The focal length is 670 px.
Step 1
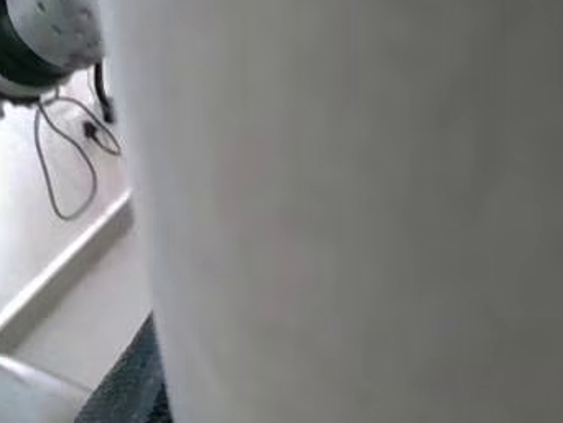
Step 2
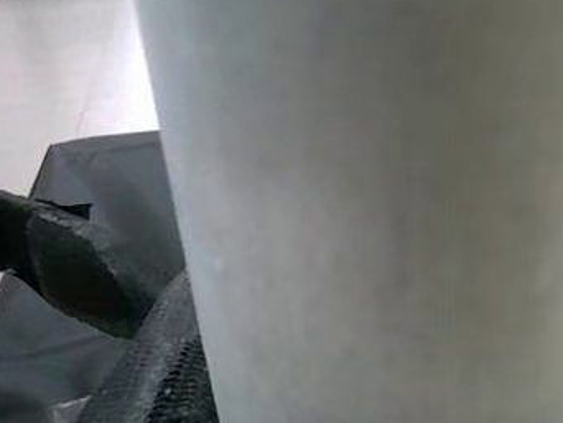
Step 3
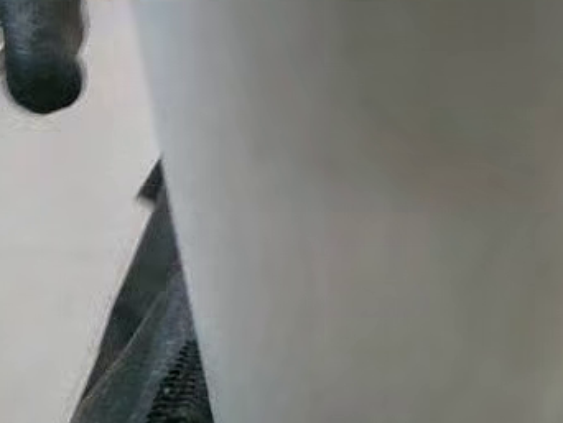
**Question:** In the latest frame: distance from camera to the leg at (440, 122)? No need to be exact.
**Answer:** 44 millimetres

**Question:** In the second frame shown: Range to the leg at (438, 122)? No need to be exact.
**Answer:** 45 millimetres

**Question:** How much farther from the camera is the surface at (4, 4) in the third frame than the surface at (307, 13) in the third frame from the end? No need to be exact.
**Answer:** 114 millimetres

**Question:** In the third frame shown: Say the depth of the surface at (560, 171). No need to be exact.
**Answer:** 46 millimetres

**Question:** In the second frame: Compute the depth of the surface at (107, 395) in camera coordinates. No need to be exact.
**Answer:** 67 millimetres

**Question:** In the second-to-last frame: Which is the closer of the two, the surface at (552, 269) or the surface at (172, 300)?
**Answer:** the surface at (552, 269)

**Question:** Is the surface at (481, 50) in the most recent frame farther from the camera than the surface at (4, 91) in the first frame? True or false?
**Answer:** false

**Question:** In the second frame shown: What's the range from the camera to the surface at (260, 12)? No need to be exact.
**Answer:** 45 millimetres

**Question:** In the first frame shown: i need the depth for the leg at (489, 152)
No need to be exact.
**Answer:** 46 millimetres

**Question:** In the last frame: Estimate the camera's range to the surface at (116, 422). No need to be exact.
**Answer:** 63 millimetres

